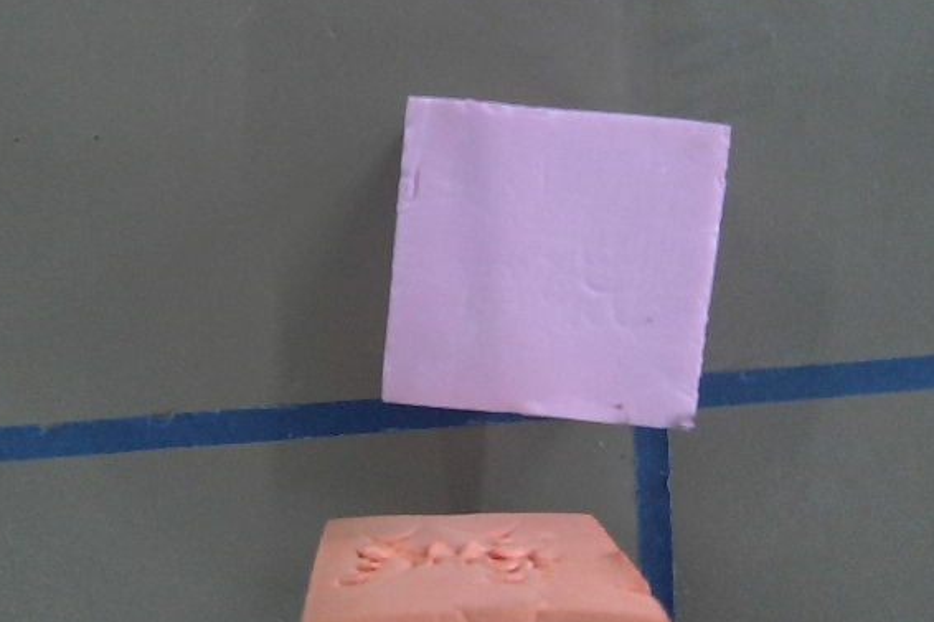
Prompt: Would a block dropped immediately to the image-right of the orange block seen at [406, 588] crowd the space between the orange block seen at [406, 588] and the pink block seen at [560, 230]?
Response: yes

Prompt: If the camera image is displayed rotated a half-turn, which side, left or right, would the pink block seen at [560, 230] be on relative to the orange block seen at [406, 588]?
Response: left

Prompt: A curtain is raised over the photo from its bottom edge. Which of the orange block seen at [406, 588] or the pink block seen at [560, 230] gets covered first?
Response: the orange block

